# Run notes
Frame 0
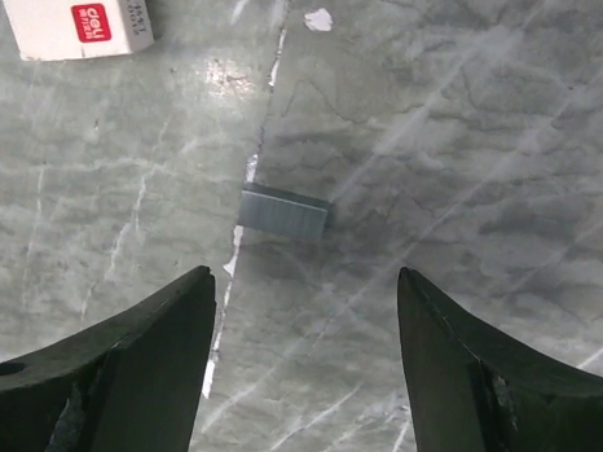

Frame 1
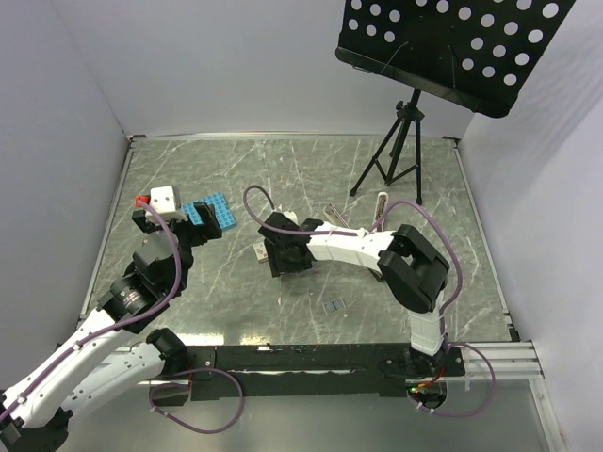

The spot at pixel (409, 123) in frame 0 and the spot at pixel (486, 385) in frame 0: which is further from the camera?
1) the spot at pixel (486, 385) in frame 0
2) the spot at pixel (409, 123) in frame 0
2) the spot at pixel (409, 123) in frame 0
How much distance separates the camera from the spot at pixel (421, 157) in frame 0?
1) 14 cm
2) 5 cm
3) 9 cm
1) 14 cm
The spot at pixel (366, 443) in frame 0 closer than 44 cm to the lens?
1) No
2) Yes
2) Yes
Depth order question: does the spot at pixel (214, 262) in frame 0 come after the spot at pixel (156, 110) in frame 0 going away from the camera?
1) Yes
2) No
1) Yes
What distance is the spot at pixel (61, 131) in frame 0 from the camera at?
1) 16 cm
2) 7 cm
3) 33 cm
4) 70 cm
1) 16 cm
